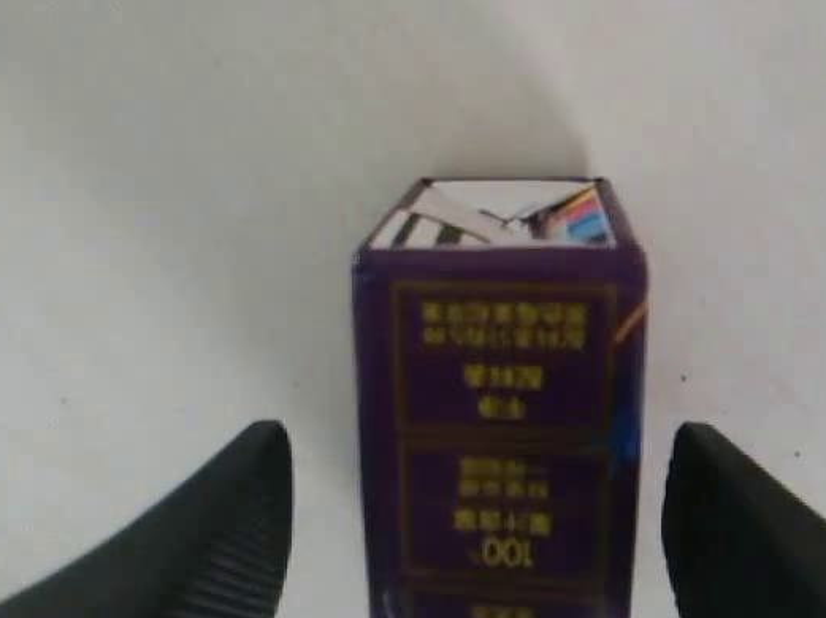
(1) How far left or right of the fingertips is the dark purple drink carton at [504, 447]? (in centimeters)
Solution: right 0.2
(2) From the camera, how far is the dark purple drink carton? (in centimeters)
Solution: 9.1
